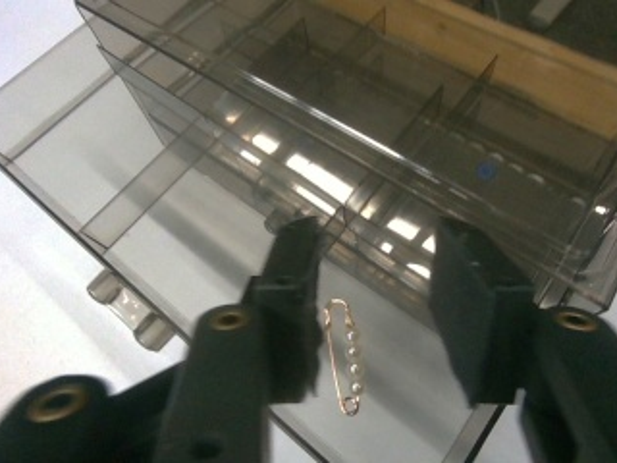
[INFO] 3D dist the surface at (74, 411) to the surface at (64, 99): 18.4 cm
[INFO] 3D dist the surface at (365, 363) to the surface at (137, 220): 15.7 cm
[INFO] 3D dist the surface at (126, 128) to the surface at (224, 31): 9.9 cm
[INFO] the surface at (74, 411) depth estimate: 5.7 cm
[INFO] camera-to-surface at (126, 128) distance: 29.2 cm
[INFO] camera-to-surface at (64, 99) distance: 19.9 cm
[INFO] the surface at (114, 161) depth value: 28.0 cm
[INFO] sensor-to-surface at (224, 31) distance: 24.8 cm
